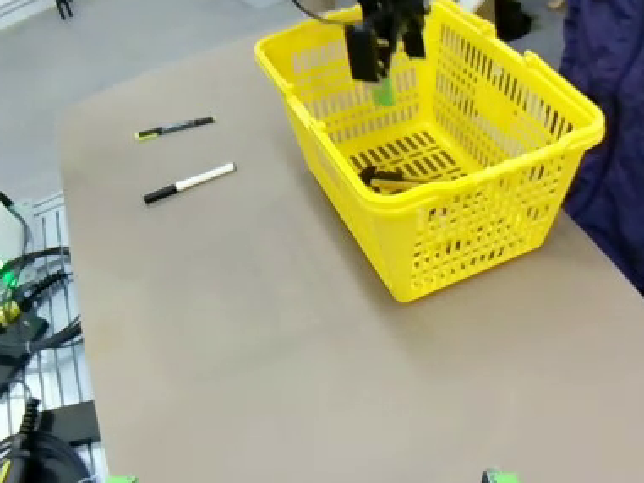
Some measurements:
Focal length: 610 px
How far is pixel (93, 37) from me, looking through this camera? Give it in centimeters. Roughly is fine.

I'd estimate 340 centimeters.

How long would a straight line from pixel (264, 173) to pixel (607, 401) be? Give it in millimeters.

Roughly 531 millimeters.

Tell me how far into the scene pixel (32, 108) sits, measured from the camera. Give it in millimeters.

Somewhere near 2948 millimeters.

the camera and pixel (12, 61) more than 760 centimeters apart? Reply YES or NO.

NO

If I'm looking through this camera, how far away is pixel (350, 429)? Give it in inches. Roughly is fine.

Estimated at 22 inches.

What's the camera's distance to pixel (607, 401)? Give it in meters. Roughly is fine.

Roughly 0.54 meters.

